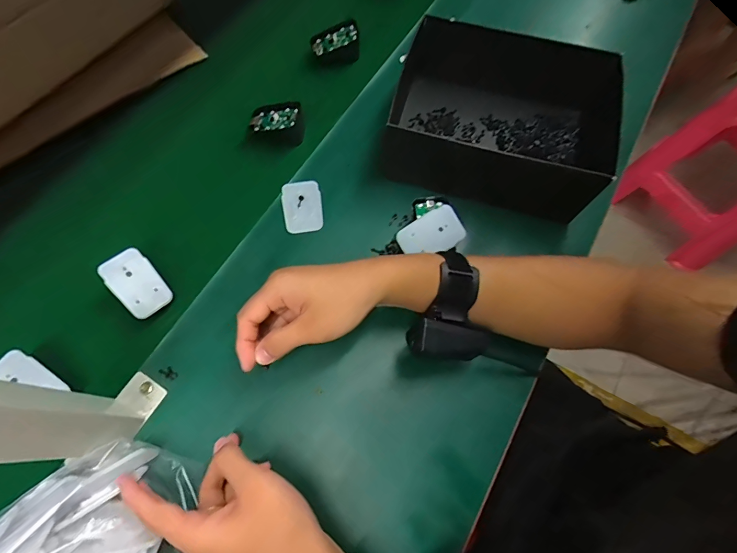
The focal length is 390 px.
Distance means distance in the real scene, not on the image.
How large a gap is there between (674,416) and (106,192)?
4.662 ft

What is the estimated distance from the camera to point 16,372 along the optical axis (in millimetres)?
348

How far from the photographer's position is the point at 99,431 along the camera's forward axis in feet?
0.984

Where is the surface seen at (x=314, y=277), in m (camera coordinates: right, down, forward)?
(-0.045, 0.000, 0.322)

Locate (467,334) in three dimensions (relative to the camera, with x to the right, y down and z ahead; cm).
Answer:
(8.9, 5.2, 35.7)

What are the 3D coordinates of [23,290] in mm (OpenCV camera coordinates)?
(-547, 22, 593)

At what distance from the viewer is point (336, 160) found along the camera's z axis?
48.2 centimetres

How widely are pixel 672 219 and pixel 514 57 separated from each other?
3.527 feet

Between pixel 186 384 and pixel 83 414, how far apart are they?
0.332 ft

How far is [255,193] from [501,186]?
404 mm

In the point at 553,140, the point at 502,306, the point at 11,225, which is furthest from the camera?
the point at 11,225

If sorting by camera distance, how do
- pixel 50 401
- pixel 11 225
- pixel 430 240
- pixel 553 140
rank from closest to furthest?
pixel 50 401
pixel 430 240
pixel 553 140
pixel 11 225

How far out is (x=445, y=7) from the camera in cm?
105.4

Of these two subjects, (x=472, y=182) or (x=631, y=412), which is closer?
(x=472, y=182)

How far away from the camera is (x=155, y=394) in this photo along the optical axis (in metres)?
0.371

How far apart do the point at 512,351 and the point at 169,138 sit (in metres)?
0.599

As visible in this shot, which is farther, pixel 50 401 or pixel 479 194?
pixel 479 194

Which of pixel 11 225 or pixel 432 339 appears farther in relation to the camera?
pixel 11 225

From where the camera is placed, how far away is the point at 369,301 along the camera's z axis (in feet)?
1.063

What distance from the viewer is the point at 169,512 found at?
0.280 meters

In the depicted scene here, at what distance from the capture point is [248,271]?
0.416 metres

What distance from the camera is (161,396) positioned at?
37.2cm

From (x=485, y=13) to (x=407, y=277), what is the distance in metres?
0.982
